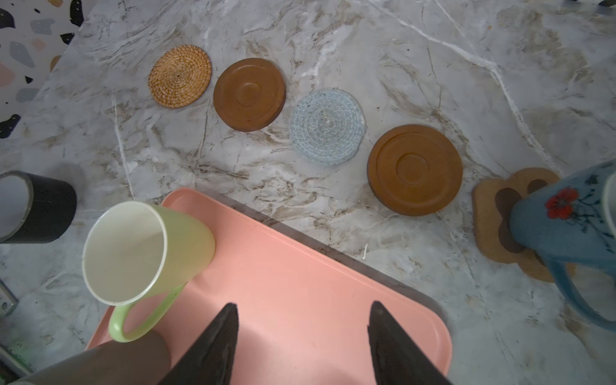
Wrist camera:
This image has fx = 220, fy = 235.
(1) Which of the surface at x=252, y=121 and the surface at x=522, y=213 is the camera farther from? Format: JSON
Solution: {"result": "surface at x=252, y=121"}
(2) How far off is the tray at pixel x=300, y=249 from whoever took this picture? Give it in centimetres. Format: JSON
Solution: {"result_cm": 27.0}
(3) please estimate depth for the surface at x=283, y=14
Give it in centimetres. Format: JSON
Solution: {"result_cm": 35.4}
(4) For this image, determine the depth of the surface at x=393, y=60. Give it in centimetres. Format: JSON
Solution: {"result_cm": 31.2}
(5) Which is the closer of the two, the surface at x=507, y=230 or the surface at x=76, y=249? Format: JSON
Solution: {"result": "surface at x=507, y=230"}
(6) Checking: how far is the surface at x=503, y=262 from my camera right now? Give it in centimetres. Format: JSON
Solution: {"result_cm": 23.8}
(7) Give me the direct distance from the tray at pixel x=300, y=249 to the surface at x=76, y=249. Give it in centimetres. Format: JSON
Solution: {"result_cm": 32.9}
